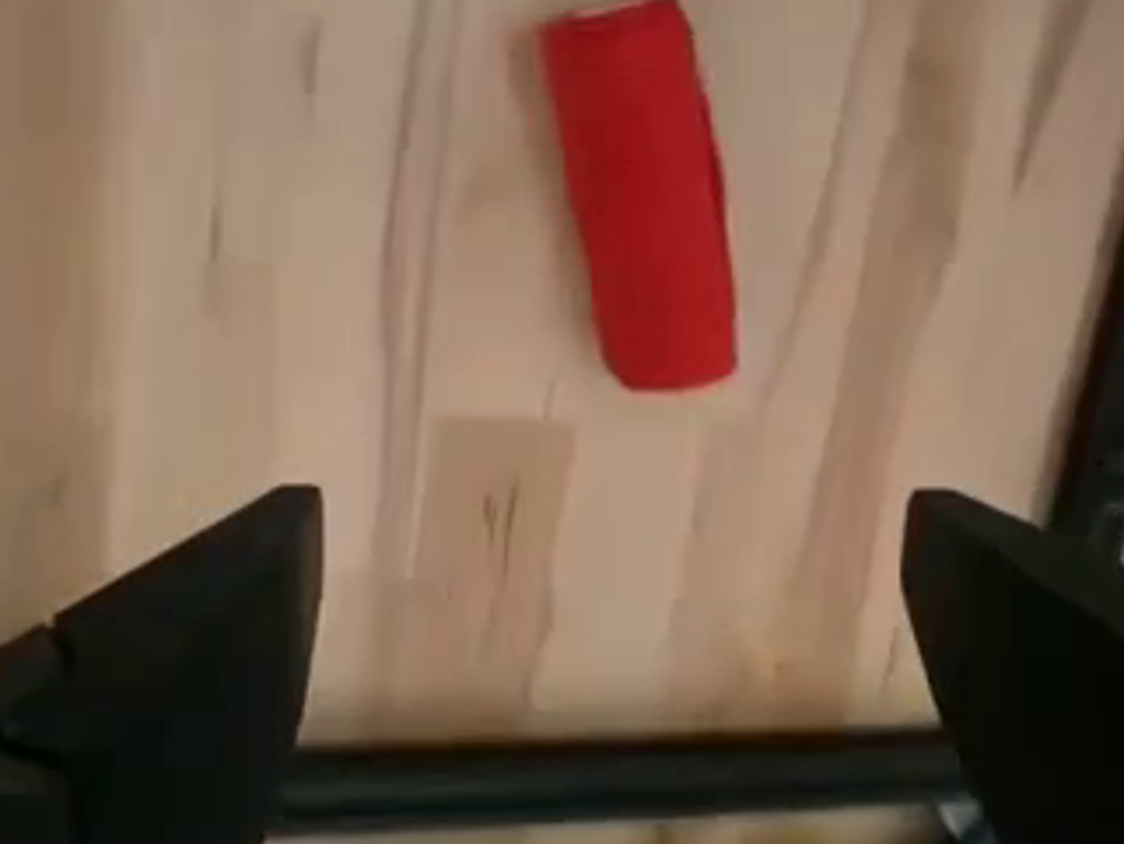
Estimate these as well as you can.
<question>Does the width of the red cylinder at (646, 197) exceed 3 centimetres? Reply YES or NO.</question>
<answer>YES</answer>
<question>Let me know the length of the red cylinder at (646, 197).</question>
<answer>10.7 centimetres</answer>
<question>Give me the range from the camera to the red cylinder at (646, 197).</question>
<answer>30.1 centimetres</answer>
